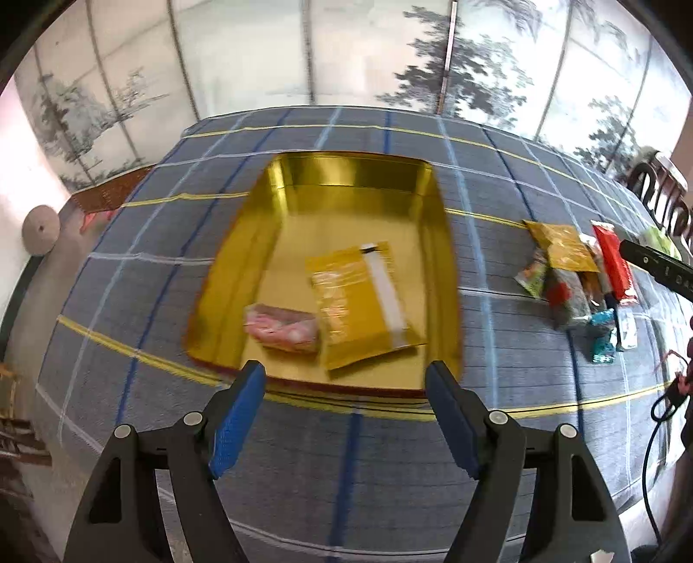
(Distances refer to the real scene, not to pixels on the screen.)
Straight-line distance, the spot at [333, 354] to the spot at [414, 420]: 74 millimetres.
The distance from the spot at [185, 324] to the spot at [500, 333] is 275 millimetres.
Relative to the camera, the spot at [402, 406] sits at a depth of 173 millimetres.
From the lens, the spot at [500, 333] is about 200 millimetres away.
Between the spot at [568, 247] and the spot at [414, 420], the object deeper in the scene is the spot at [568, 247].
